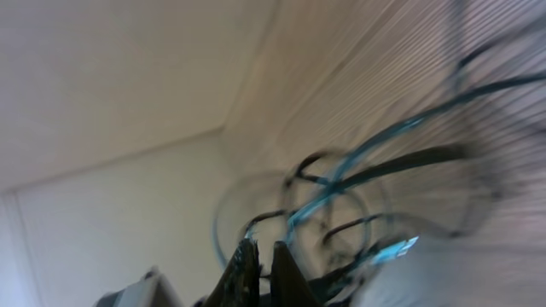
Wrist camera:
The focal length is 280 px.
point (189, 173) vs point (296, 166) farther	point (189, 173)
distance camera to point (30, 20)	32.1 cm
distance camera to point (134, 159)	94.0 cm
